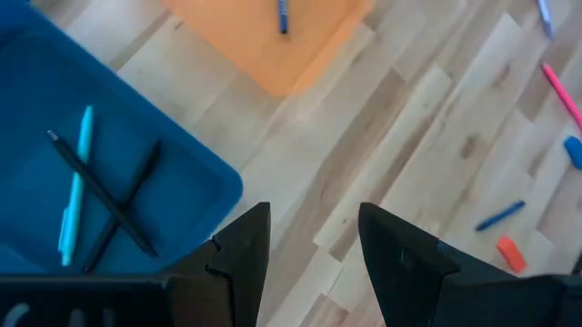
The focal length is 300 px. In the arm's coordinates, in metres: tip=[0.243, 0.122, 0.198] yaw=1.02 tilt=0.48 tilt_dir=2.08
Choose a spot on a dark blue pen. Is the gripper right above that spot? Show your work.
Dark blue pen: pixel (516, 207)
Where the gripper would land: (253, 198)
Gap right in the picture: about 0.365 m
Gap up in the picture: about -0.019 m
Picture right, in the arm's axes = (cos(yaw), sin(yaw)) = (cos(1.02), sin(1.02)) = (0.523, 0.852)
Picture up, in the arm's axes = (-sin(yaw), cos(yaw)) = (-0.852, 0.523)
Move = gap right * picture right + gap up * picture up = 0.365 * (0.523, 0.852) + (-0.019) * (-0.852, 0.523) = (0.207, 0.301) m
New position = tip + move = (0.243, 0.122) + (0.207, 0.301) = (0.450, 0.423) m
Distance to move = sqrt(0.207^2 + 0.301^2) = 0.365 m
Lined up (within 0.02 m)? 0.365 >= 0.02, so no
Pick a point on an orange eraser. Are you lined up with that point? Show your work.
Orange eraser: pixel (507, 249)
Where the gripper would land: (253, 198)
Gap right in the picture: about 0.346 m
Gap up in the picture: about -0.075 m
Picture right, in the arm's axes = (cos(yaw), sin(yaw)) = (cos(1.02), sin(1.02)) = (0.523, 0.852)
Picture up, in the arm's axes = (-sin(yaw), cos(yaw)) = (-0.852, 0.523)
Move = gap right * picture right + gap up * picture up = 0.346 * (0.523, 0.852) + (-0.075) * (-0.852, 0.523) = (0.245, 0.256) m
New position = tip + move = (0.243, 0.122) + (0.245, 0.256) = (0.488, 0.378) m
Distance to move = sqrt(0.245^2 + 0.256^2) = 0.354 m
Lined up (within 0.02 m)? 0.354 >= 0.02, so no
